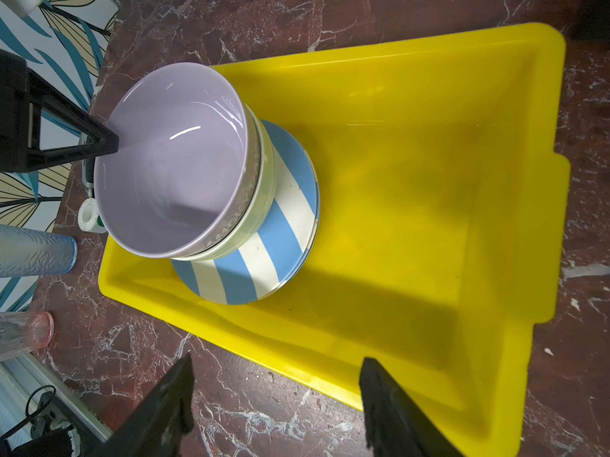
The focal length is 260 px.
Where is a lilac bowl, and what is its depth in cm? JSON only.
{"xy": [175, 184], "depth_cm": 26.7}
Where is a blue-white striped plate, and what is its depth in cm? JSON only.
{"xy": [238, 278], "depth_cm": 28.0}
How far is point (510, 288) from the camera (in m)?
0.14
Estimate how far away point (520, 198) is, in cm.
14.9
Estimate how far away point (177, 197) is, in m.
0.27
